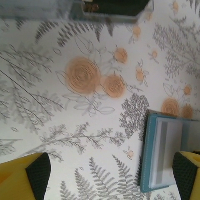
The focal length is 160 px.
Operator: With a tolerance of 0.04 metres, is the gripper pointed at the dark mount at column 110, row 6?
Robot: no
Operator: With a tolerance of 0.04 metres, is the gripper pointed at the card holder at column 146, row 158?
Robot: no
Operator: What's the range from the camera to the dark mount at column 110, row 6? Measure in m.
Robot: The distance from the camera to the dark mount at column 110, row 6 is 0.169 metres.
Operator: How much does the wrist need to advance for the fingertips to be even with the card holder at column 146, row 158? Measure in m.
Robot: Depth-wise, along the approach, the card holder at column 146, row 158 lies in front of the fingers by 0.088 metres.
